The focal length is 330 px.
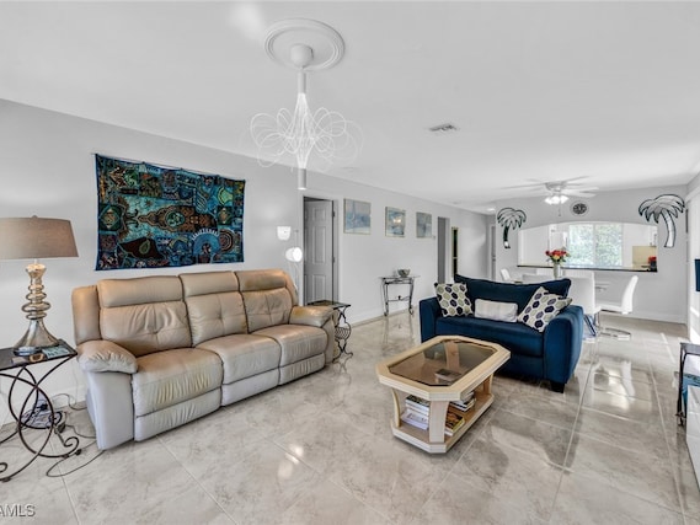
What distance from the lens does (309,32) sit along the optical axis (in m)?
1.67

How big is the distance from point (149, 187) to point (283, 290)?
5.51 feet

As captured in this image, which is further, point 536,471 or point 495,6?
point 536,471

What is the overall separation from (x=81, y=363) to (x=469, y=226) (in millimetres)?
9479

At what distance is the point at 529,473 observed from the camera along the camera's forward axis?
6.35 ft

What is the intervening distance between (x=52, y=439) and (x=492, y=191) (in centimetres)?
684

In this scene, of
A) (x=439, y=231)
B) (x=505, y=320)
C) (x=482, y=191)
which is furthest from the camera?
(x=439, y=231)

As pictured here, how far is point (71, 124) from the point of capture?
271 centimetres

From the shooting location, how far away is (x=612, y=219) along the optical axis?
6.39 metres

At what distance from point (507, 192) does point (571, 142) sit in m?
3.19

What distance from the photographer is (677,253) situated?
19.1ft

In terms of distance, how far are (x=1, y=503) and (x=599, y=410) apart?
12.9ft

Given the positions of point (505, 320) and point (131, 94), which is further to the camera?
point (505, 320)

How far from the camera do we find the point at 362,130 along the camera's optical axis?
3.15m

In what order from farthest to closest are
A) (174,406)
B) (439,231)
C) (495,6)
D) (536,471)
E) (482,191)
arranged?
(439,231), (482,191), (174,406), (536,471), (495,6)

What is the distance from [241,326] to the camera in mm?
3277

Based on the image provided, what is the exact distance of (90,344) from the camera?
7.55ft

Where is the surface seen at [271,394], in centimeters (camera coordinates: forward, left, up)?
(296, 70, -117)

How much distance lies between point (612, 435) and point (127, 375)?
3.31 meters

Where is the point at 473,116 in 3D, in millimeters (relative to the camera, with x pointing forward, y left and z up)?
(2800, -1020, 1216)

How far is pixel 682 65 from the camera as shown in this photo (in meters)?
2.01

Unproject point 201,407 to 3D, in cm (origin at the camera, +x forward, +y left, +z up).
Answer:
(249, 112, -109)

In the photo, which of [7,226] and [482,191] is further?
[482,191]
